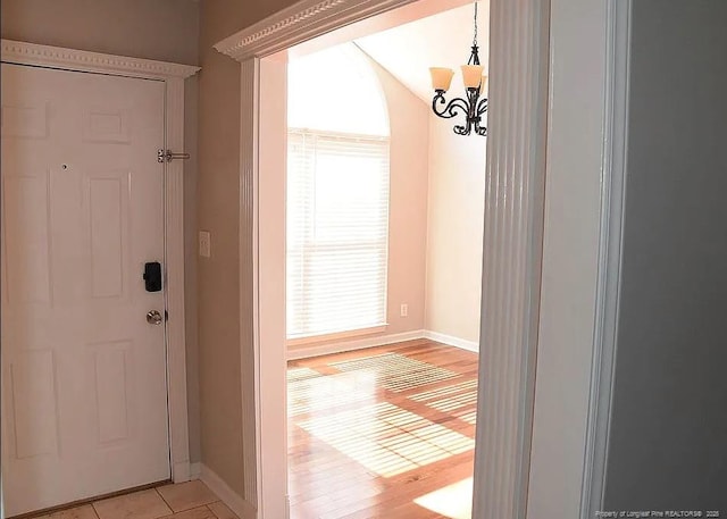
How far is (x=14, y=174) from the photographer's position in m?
2.58

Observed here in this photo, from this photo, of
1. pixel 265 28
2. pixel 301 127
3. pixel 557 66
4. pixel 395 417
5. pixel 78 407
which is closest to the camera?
pixel 557 66

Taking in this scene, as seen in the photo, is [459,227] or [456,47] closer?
[456,47]

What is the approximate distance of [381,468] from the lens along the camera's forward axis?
3291 millimetres

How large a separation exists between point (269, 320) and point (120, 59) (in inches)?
53.6

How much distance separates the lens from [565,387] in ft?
3.96

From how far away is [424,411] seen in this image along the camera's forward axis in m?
4.19

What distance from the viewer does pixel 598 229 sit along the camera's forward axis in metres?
1.13

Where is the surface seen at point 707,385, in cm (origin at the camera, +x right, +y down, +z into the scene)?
(78, 29, 138)

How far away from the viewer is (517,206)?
1354 mm

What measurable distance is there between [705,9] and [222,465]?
266 cm

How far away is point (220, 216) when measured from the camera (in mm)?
2826

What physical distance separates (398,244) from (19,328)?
3.89 meters

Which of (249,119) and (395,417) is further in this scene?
(395,417)

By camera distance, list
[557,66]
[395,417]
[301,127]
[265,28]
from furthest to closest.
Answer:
[301,127] → [395,417] → [265,28] → [557,66]

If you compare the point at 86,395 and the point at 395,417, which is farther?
the point at 395,417

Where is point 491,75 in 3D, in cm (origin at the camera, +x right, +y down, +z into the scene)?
(30, -43, 140)

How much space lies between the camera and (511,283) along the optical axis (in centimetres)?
138

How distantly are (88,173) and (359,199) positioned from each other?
3199 mm

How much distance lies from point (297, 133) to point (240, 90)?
2.61 m

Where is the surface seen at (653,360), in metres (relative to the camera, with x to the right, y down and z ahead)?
(0.60, 0.21, 1.25)

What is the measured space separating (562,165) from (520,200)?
170 mm

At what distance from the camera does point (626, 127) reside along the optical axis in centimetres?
112
